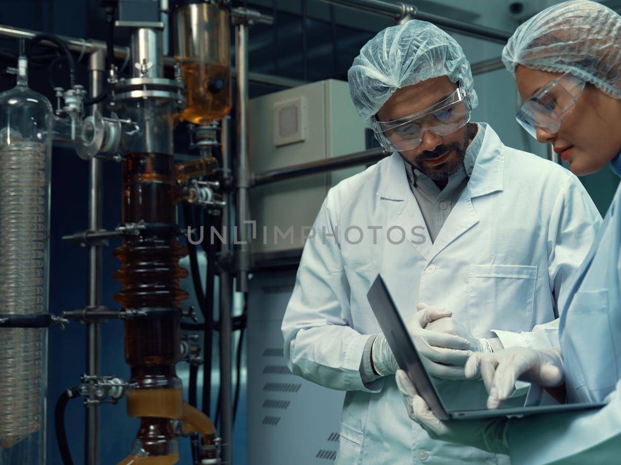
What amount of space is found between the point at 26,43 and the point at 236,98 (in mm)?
589

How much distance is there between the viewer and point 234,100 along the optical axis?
240 centimetres

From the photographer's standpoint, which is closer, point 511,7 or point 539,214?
point 539,214

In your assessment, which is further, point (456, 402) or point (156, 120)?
point (156, 120)

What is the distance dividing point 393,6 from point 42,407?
1.29 metres

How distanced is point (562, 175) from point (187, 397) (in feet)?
4.25

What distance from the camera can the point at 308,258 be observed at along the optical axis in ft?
5.12

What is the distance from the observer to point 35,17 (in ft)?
7.07

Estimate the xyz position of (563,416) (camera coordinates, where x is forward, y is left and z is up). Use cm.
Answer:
(90, -28, -20)

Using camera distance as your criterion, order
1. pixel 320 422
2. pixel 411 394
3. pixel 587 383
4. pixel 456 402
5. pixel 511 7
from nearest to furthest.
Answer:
pixel 587 383
pixel 411 394
pixel 456 402
pixel 320 422
pixel 511 7

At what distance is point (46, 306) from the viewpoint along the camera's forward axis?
64.1 inches

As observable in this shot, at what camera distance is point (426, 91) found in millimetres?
1435

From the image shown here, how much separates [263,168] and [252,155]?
6 centimetres

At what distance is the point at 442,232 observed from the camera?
4.65 ft

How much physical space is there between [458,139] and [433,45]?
0.55ft

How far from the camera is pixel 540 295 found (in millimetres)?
1378

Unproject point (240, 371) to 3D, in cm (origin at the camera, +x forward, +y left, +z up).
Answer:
(237, 20, -40)

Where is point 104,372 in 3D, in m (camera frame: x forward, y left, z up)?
(2.18, 0.55, -0.37)

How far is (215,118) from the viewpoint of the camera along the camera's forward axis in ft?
6.49

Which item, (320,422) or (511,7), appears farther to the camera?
(511,7)

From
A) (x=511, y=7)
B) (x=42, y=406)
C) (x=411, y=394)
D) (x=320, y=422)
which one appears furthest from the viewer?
(x=511, y=7)

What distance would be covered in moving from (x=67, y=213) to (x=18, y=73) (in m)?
0.57

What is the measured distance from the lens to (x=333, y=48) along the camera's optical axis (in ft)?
8.80
